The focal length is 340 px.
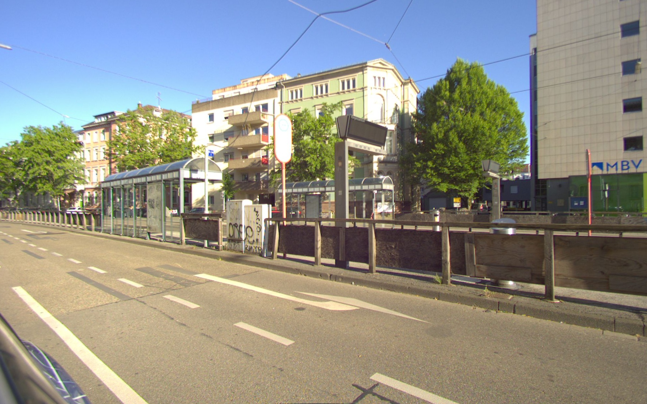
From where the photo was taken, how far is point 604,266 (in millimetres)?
4246

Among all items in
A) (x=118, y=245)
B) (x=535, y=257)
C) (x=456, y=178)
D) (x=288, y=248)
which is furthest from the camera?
(x=456, y=178)

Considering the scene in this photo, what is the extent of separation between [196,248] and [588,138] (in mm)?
36257

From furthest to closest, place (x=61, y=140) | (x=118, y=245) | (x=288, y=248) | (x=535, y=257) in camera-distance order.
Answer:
(x=61, y=140)
(x=118, y=245)
(x=288, y=248)
(x=535, y=257)

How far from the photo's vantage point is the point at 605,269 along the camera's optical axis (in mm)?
4238

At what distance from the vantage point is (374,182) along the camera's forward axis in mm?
18694

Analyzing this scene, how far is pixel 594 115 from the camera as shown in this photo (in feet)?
101

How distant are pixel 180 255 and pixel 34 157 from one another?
56.5 meters

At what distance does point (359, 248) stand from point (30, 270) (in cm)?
781

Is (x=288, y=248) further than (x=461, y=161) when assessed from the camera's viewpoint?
No

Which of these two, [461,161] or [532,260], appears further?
[461,161]

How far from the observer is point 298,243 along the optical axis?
7.88 meters

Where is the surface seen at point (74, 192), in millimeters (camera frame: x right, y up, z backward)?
(-45093, 1582, -62148)

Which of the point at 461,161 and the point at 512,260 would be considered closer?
the point at 512,260

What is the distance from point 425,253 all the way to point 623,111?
35.7 metres

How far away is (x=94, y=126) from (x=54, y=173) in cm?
1008

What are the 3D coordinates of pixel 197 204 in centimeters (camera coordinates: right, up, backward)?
(-1698, -46, -4711)

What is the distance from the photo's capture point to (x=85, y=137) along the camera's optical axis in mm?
60873

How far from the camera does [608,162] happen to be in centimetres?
2717

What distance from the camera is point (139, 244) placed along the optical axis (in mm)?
12447

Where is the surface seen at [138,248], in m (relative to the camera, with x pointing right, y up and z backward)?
(-6.36, -1.64, -11.87)

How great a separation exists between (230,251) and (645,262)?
27.8 feet

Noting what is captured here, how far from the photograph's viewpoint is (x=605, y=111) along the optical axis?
30420 mm
